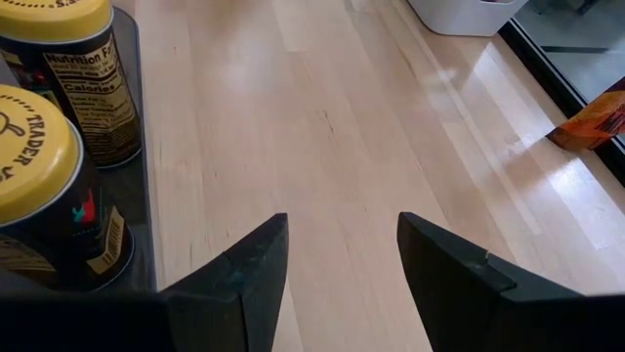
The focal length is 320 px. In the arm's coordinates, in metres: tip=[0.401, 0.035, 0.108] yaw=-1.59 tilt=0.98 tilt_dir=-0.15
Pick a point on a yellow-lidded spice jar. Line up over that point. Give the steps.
Yellow-lidded spice jar: at (60, 53)
Where the gripper would land: (292, 303)
Gap right in the picture ≈ -0.124 m
Gap up in the picture ≈ 0.077 m
Picture right, in the arm's axes = (cos(yaw), sin(yaw)) = (cos(-1.59), sin(-1.59)) = (-0.019, -1.000)
Picture up, in the arm's axes = (-sin(yaw), cos(yaw)) = (1.000, -0.019)
Move = gap right · picture right + gap up · picture up = -0.124 · (-0.019, -1.000) + 0.077 · (1.000, -0.019) = (0.079, 0.123) m
Goal = tip + move = (0.401, 0.035) + (0.079, 0.123) = (0.480, 0.158) m
Length of the move = √(0.079² + 0.123²) = 0.146 m
Already lined up (within 0.02 m)? 0.146 ≥ 0.02, so no
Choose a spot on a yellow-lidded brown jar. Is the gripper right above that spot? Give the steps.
Yellow-lidded brown jar: at (65, 238)
Where the gripper would land: (292, 303)
Gap right in the picture ≈ -0.099 m
Gap up in the picture ≈ 0.000 m
Picture right, in the arm's axes = (cos(yaw), sin(yaw)) = (cos(-1.59), sin(-1.59)) = (-0.019, -1.000)
Picture up, in the arm's axes = (-sin(yaw), cos(yaw)) = (1.000, -0.019)
Move = gap right · picture right + gap up · picture up = -0.099 · (-0.019, -1.000) + 0.000 · (1.000, -0.019) = (0.002, 0.099) m
Goal = tip + move = (0.401, 0.035) + (0.002, 0.099) = (0.403, 0.134) m
Length of the move = √(0.002² + 0.099²) = 0.099 m
Lined up (within 0.02 m)? 0.099 ≥ 0.02, so no
